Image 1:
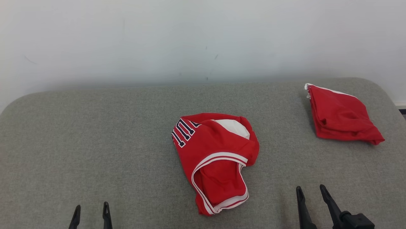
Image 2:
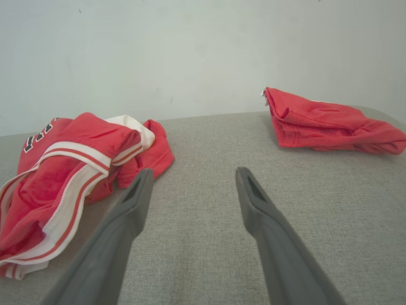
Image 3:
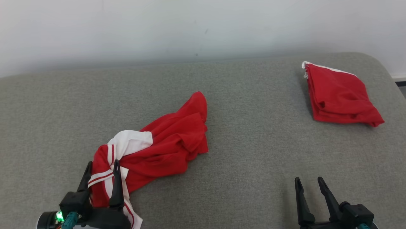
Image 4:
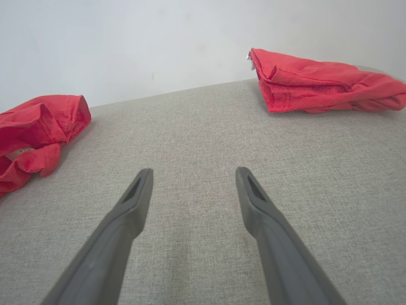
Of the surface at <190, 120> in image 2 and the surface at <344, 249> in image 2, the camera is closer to the surface at <344, 249> in image 2.
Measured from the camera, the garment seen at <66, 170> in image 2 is 7.8 inches away.
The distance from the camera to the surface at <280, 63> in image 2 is 22.1 inches.
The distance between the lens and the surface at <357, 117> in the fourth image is 9.5 inches.
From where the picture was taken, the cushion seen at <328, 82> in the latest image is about 9.1 inches away.
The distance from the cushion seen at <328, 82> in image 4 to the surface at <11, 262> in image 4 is 13.9 inches.
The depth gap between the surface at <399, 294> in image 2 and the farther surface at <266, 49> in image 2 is 16.2 inches.
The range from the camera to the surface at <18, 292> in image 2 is 6.4 inches.
